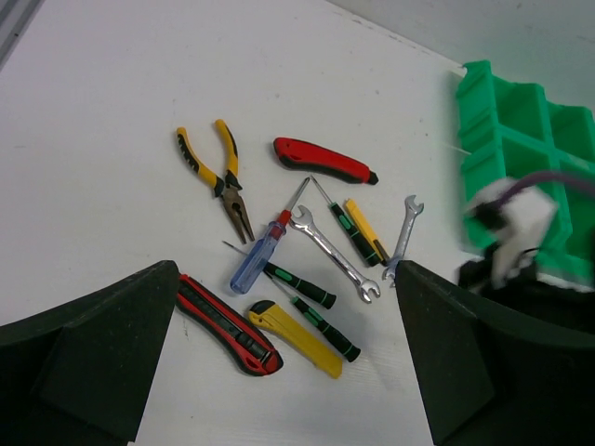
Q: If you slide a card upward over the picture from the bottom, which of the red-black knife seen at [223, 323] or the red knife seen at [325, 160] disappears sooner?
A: the red-black knife
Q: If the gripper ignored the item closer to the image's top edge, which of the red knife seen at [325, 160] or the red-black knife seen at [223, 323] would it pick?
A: the red-black knife
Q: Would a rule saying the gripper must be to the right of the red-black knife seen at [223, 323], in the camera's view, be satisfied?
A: yes
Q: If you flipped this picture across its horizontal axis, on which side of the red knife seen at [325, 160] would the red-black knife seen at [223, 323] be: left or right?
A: left
